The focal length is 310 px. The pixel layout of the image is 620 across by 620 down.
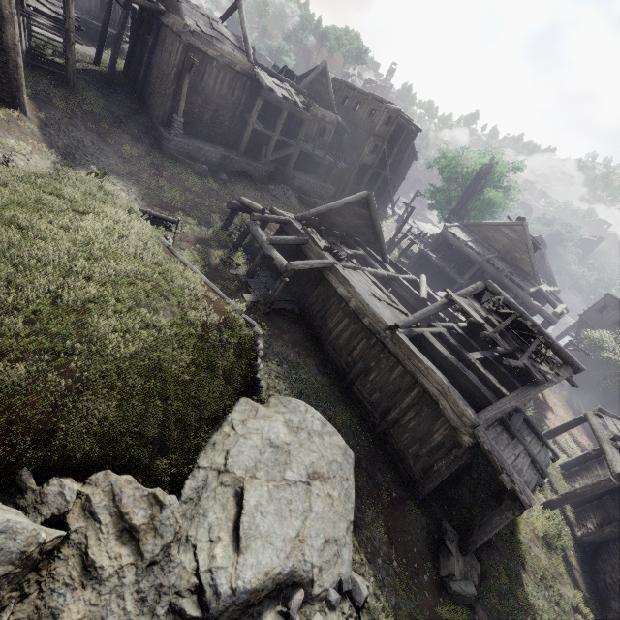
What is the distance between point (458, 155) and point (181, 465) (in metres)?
41.1

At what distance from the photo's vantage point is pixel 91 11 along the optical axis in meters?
31.1

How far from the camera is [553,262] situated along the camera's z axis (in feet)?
204

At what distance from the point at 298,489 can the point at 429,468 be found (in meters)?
5.62

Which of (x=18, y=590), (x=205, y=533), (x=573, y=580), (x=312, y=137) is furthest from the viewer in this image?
(x=312, y=137)

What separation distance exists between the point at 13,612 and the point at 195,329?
5435 millimetres

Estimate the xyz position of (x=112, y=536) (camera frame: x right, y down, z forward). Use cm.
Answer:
(-333, 383, 524)

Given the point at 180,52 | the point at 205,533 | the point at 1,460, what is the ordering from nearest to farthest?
the point at 1,460
the point at 205,533
the point at 180,52

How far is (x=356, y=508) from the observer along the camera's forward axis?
10.1 metres

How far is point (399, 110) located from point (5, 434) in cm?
3753

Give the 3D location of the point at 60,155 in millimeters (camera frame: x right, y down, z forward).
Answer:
(-12410, -7687, 15422)

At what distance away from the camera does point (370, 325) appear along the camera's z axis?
13461mm

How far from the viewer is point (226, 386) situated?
906 cm

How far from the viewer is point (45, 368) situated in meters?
5.79

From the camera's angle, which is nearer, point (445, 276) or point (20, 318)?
point (20, 318)

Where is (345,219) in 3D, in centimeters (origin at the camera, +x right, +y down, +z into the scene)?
(234, -600, 2053)

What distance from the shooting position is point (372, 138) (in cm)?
3181

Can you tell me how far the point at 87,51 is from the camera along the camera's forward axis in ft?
88.6

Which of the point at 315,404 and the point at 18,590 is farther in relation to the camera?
the point at 315,404

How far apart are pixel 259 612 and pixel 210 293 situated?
7713mm

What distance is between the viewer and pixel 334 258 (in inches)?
649

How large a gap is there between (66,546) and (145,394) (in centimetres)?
271

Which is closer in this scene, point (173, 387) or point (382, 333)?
point (173, 387)
